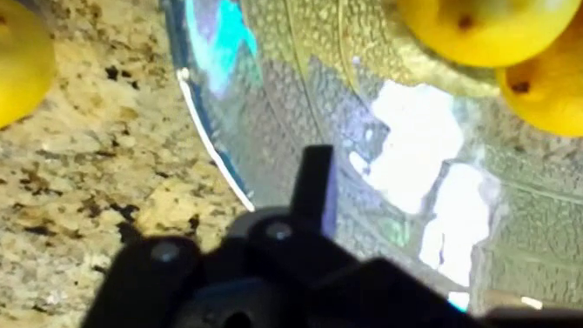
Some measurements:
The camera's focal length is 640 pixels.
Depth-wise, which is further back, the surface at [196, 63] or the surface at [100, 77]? Farther: the surface at [100, 77]
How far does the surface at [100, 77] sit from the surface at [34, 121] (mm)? Estimated: 47 millimeters.
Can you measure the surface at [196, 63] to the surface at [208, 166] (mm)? 177 millimeters or so.
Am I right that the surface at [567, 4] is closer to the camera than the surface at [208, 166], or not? yes
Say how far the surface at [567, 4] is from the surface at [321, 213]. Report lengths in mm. Just about 94 millimeters.
